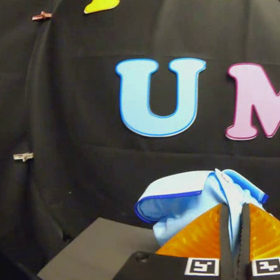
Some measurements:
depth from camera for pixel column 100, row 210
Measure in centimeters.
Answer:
About 90.1 centimeters.
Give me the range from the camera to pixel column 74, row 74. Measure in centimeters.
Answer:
About 79.0 centimeters.
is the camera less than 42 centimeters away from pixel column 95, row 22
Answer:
No.
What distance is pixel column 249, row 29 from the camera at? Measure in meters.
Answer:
About 0.531 meters.
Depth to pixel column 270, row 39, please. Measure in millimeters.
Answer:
About 510 millimeters.
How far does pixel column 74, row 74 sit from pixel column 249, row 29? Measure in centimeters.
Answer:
About 71.7 centimeters.
